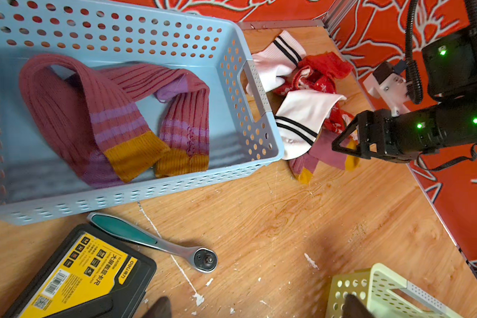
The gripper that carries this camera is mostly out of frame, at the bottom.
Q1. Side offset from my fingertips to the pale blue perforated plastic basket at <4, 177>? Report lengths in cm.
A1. Left: 24 cm

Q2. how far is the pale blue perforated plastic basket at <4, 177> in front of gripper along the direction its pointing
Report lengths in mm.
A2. 144 mm

